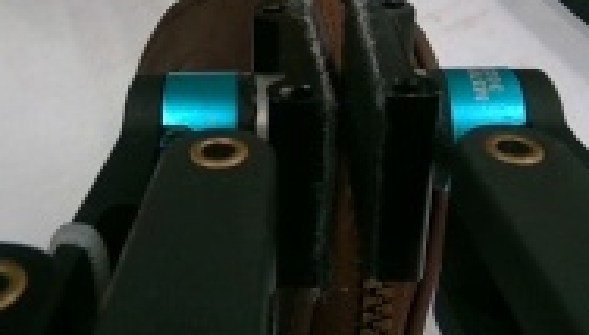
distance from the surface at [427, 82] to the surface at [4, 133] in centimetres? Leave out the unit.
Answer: 19.1
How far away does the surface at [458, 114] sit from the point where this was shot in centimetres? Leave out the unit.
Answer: 8.8
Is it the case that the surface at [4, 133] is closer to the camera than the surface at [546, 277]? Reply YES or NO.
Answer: NO
